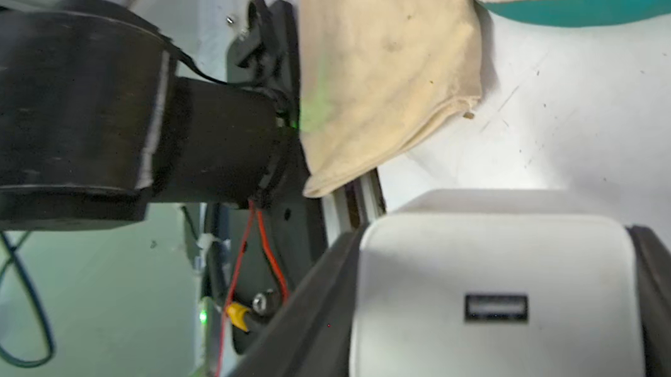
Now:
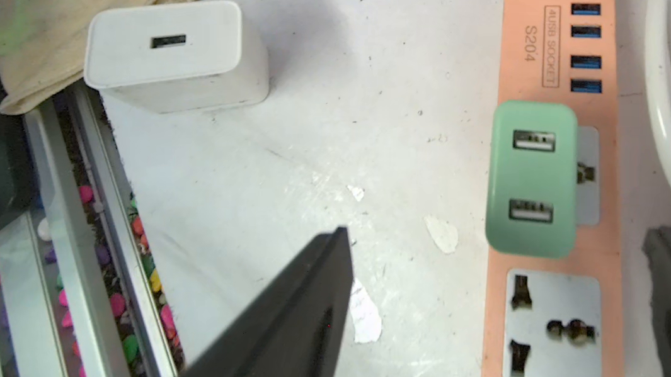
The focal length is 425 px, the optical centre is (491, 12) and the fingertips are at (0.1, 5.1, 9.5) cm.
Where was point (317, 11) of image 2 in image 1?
[638, 150]
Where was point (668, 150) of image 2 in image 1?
out of view
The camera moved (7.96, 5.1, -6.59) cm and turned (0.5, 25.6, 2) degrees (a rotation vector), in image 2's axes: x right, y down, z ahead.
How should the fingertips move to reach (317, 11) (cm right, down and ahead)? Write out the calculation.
Match in image 1: (638, 150)
Lens distortion: small
Without the rotation = (638, 150) rotated by (-0.5, -25.6, -2) degrees = (447, 145)
Parallax in y = 145 - 11 = 134 px
Pixels from centre = 145 - 12 = 133 px
Depth = (focal length · move down - pixels from centre · move ahead) / parallax = (425 · 5.1 - 133 · (-6.59)) / 134 = (2167.5 - (-876.47)) / 134 = 3043.97 / 134 = 22.7 cm
Right of the camera = (x - centre x) · depth / focal length = (317 - 491) · 22.7 / 425 = -9.3 cm
Down from the camera = (y - centre y) · depth / focal length = (11 - 12) · 22.7 / 425 = -0.1 cm
From the fingertips = (right, down, depth) - fingertips = (-9.3, -0.1, 22.7) - (0.1, 5.1, 9.5) = (-9.4, -5.2, 13.2) cm
Between the fingers? no
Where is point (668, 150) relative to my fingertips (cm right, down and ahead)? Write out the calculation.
Match in image 1: out of view, so can't triangulate
Depth ≈ 14.5 cm
Right of the camera ≈ 6.1 cm
Down from the camera ≈ 4.4 cm
From the fingertips = (right, down, depth) - fingertips = (6.1, 4.4, 14.5) - (0.1, 5.1, 9.5) = (6.0, -0.7, 5.0) cm
Between the fingers? no
